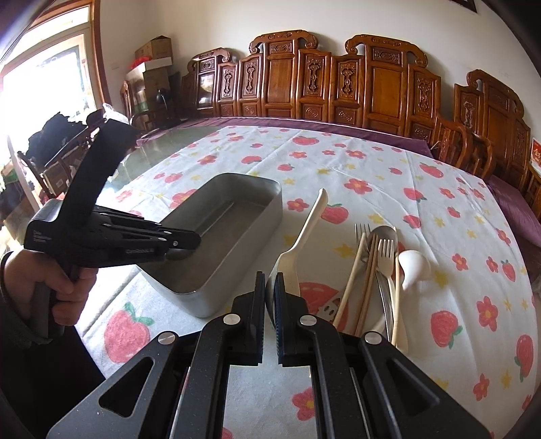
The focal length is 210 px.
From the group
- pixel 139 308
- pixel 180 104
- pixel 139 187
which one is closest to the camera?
pixel 139 308

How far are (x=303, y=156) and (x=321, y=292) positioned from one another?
36.3cm

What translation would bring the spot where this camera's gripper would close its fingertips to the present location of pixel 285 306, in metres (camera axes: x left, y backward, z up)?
(-0.006, 0.041, 0.001)

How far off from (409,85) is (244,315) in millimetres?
1378

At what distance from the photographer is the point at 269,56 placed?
109.6cm

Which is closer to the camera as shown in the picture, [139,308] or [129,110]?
[139,308]

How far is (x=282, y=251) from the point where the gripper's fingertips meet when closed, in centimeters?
14.3

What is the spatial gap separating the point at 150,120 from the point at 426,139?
81.66 inches

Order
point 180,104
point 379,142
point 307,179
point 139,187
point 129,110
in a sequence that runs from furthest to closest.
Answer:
point 180,104, point 129,110, point 379,142, point 139,187, point 307,179

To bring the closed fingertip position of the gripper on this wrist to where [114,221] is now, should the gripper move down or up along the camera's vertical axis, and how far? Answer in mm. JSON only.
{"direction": "up", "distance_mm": 42}

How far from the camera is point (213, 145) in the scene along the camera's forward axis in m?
0.61

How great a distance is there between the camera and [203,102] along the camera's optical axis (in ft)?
5.02

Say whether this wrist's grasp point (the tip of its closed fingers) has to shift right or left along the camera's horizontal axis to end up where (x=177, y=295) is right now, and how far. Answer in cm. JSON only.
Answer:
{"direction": "left", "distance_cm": 8.6}

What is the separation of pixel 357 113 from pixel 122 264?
4.350 ft

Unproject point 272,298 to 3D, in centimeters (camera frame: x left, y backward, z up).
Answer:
(-0.1, -10.7, -3.8)

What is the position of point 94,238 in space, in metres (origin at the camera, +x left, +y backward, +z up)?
(0.113, -0.099, -0.007)

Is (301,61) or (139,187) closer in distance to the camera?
(139,187)

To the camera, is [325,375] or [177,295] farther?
[177,295]

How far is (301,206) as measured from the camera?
0.34 m

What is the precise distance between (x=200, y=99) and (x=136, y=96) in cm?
66.1

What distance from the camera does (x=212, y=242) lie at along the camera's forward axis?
11.43 inches

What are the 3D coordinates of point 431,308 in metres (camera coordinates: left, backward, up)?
(-0.193, -0.179, -0.097)

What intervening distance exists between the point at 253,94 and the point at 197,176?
3.956 ft

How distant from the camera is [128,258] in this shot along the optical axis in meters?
0.12

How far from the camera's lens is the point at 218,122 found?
133.1cm

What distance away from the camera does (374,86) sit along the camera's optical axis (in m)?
0.90

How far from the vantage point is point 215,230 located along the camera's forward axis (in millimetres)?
309
